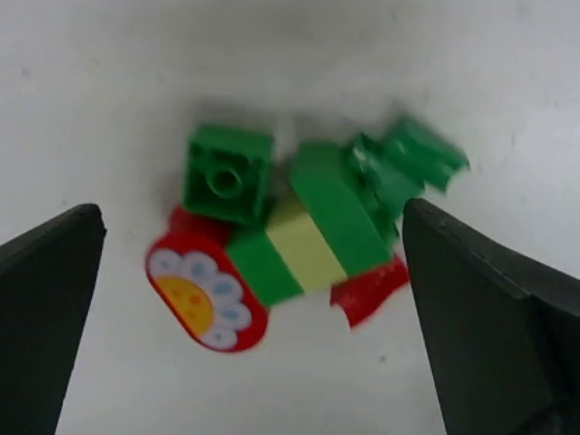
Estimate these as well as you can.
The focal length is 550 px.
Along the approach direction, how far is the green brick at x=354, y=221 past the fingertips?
Still 0.026 m.
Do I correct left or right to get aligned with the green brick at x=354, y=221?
The answer is right.
